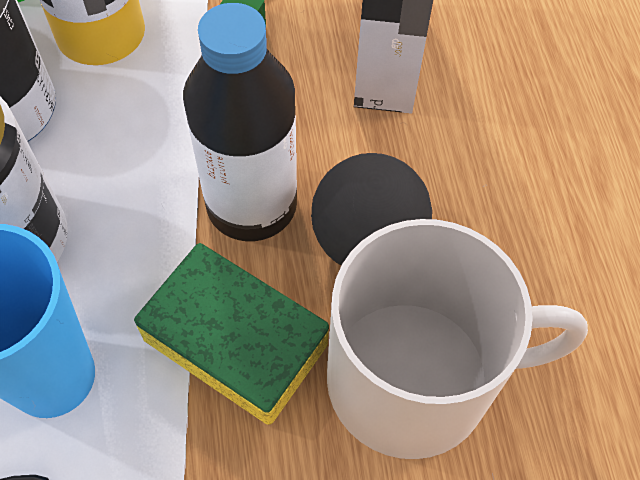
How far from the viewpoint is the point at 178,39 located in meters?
0.55

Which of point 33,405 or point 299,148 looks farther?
point 299,148

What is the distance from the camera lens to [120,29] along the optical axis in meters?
0.52

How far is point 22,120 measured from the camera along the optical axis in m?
0.49

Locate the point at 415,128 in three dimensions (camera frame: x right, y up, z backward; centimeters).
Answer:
(6.1, 7.1, -52.2)

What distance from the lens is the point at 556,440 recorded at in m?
0.43

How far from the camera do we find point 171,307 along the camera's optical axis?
427 mm

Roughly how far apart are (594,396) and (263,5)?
0.32m

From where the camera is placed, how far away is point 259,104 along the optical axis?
0.38 metres

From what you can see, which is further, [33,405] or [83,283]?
[83,283]

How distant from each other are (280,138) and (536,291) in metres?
0.18

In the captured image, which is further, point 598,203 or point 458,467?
point 598,203

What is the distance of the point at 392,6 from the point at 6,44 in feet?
0.69

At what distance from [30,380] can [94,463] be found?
7.5 cm

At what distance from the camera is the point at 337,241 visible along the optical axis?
43.1cm

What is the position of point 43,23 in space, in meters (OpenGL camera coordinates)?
(-0.187, 0.147, -0.556)

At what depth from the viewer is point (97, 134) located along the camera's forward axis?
1.684 feet

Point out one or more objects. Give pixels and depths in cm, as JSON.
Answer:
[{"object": "ball", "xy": [365, 201], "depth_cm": 42.1}, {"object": "cup", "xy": [56, 343], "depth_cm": 35.8}]
